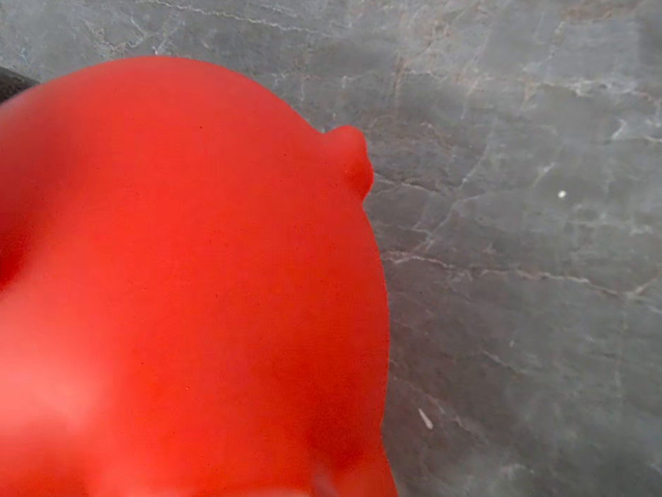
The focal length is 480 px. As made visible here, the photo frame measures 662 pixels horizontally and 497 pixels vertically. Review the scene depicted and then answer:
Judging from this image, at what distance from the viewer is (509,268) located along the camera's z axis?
138 millimetres

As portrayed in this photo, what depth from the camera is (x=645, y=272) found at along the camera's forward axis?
4.93 inches

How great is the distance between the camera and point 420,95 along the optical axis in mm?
170

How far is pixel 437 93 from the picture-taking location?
0.548ft

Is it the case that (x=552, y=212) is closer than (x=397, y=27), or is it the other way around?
(x=552, y=212)

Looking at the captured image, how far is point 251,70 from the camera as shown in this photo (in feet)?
0.68

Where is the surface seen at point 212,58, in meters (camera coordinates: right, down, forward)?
(-0.054, -0.080, 0.218)

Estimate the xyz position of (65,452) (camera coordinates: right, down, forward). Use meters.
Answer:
(-0.037, 0.027, 0.066)

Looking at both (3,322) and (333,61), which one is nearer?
(3,322)

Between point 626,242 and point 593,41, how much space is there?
2.48 inches

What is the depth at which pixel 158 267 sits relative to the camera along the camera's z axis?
0.07 m

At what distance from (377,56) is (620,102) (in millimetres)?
83

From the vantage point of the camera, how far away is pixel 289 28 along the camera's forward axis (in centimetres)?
20.6

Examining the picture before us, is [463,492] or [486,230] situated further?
[486,230]

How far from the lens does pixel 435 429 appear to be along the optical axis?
0.13 m

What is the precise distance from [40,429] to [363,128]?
0.447 feet

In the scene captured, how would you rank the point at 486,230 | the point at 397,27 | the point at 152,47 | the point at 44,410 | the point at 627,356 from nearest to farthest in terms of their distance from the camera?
the point at 44,410, the point at 627,356, the point at 486,230, the point at 397,27, the point at 152,47

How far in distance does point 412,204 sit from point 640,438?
85 mm

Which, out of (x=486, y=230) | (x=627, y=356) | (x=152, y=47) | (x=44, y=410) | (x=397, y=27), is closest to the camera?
(x=44, y=410)

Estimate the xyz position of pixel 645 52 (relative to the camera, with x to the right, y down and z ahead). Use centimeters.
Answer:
(9.3, -5.4, 14.4)

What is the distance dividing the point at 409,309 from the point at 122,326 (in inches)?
3.71

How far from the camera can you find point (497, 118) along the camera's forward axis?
15.6cm
